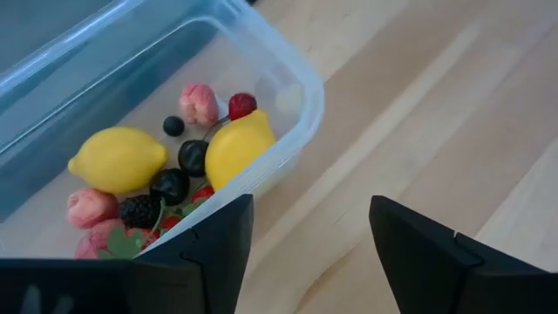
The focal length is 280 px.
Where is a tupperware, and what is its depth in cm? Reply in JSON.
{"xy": [120, 83], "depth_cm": 23.8}
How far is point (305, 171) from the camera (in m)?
0.203
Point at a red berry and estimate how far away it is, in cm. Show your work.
Location: (242, 105)
Edges: (229, 109), (254, 100)
Size in the image = sqrt((254 - 229)**2 + (109 - 100)**2) = 27 px
True size ~ 1.9 cm
Distance from the camera = focal length * true size / size in the image = 280 * 1.9 / 27 = 19.7 cm
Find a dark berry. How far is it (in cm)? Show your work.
Location: (138, 208)
Edges: (119, 211), (159, 211)
Size in the image = 159 - 119 = 40 px
True size ~ 2.7 cm
Distance from the camera = focal length * true size / size in the image = 280 * 2.7 / 40 = 18.9 cm
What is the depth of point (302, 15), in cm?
25.0
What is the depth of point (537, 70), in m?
0.213
